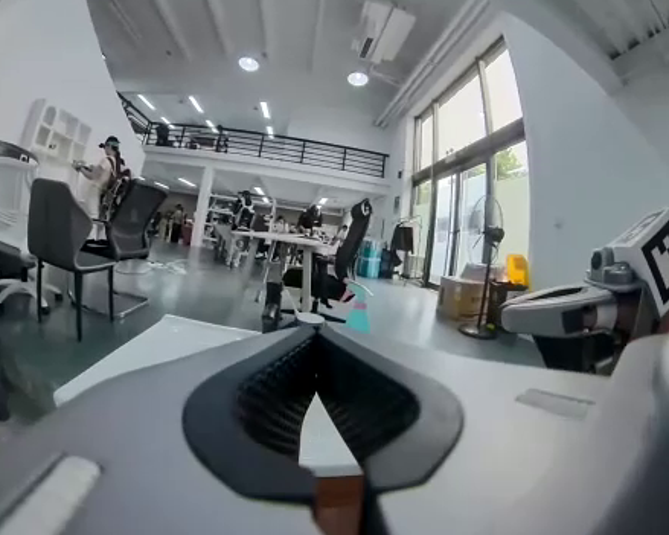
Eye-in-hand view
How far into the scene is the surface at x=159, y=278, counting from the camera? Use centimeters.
235.9
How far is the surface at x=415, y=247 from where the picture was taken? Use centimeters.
527.5
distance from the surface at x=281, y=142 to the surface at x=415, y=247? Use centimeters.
456.7
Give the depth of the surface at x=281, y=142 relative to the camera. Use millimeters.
5736
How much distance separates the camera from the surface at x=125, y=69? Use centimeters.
362.9
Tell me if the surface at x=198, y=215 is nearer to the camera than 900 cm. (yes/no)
yes
